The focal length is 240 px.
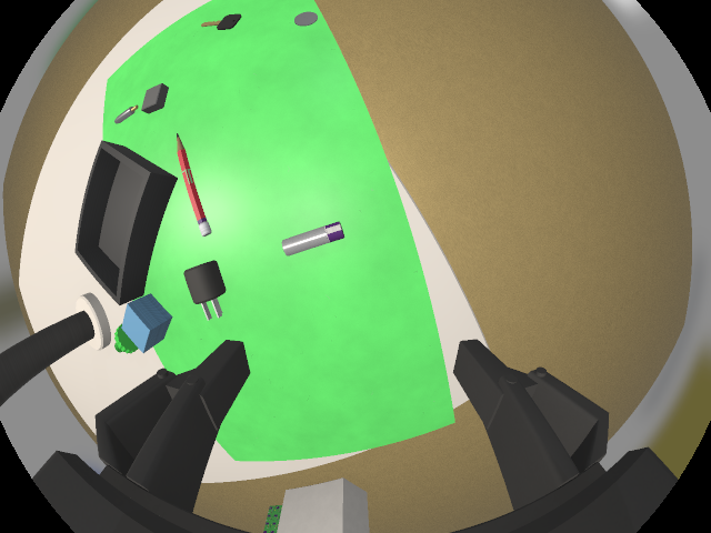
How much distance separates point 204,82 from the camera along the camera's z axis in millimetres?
167

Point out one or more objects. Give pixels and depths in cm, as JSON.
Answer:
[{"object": "pencil", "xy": [192, 189], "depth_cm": 18.0}, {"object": "tray", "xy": [116, 215], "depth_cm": 18.5}, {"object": "battery", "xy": [312, 239], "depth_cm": 18.6}, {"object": "block", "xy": [146, 322], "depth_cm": 17.3}, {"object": "plug", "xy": [206, 285], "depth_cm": 17.5}, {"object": "bolt", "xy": [123, 342], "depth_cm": 18.5}]

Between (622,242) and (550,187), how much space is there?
2.829 ft

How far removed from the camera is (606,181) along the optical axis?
782 mm

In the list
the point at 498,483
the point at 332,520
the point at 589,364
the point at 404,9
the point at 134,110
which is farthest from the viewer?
the point at 498,483

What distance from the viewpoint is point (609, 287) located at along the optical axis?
89.6 centimetres

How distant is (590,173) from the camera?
0.778m

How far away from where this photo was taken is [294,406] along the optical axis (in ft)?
0.761

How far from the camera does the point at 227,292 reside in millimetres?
207

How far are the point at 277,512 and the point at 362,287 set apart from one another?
2193 mm

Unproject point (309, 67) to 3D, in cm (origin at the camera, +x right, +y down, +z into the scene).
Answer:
(-4.4, -18.9, 17.0)

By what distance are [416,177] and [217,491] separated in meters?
2.687

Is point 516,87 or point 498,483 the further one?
point 498,483

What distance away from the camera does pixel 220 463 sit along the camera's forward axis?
0.261 m

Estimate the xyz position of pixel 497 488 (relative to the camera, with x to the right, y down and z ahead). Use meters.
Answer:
(1.270, 1.988, 1.225)

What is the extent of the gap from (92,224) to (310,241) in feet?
0.974

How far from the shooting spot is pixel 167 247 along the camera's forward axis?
19.8cm
